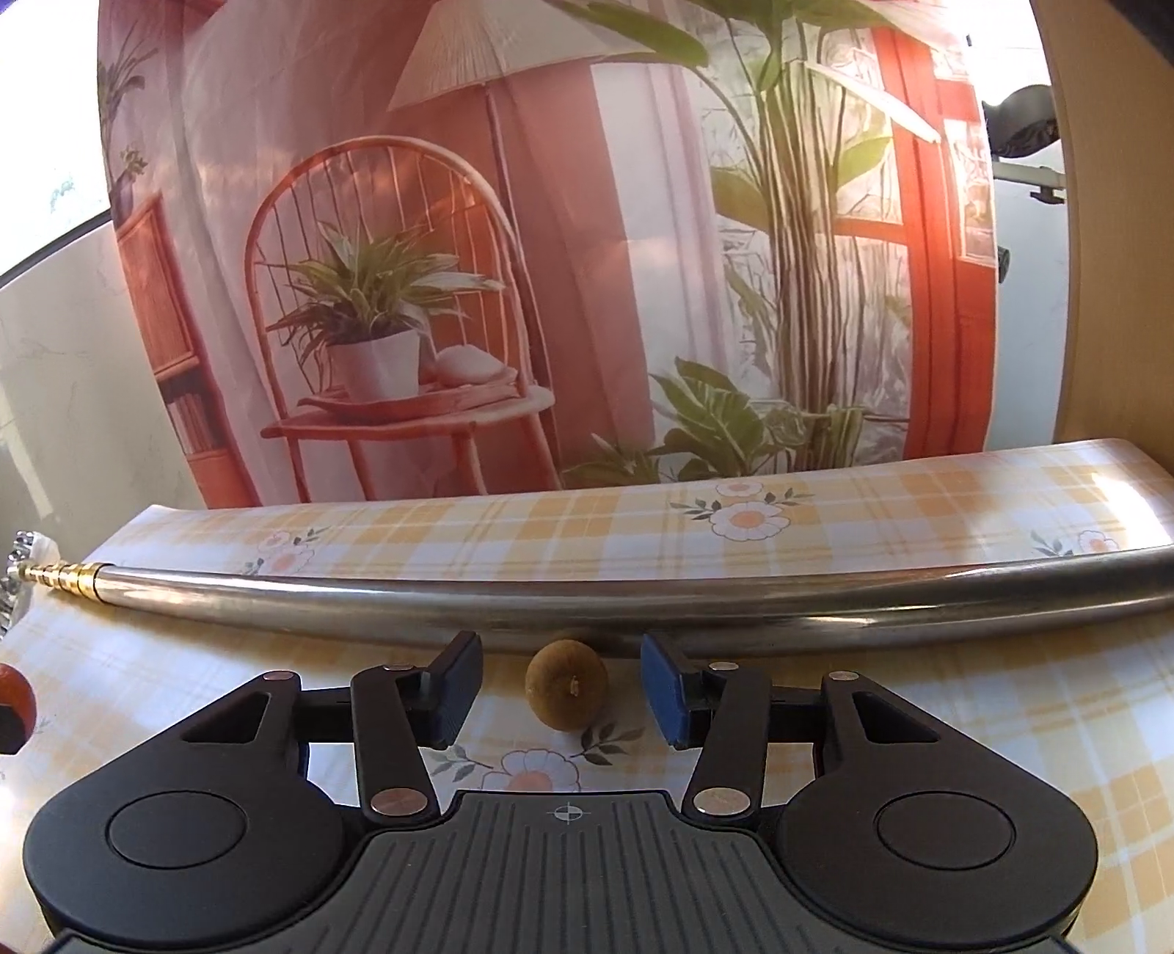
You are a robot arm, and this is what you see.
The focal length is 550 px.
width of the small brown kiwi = 0.026 meters
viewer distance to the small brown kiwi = 0.164 meters
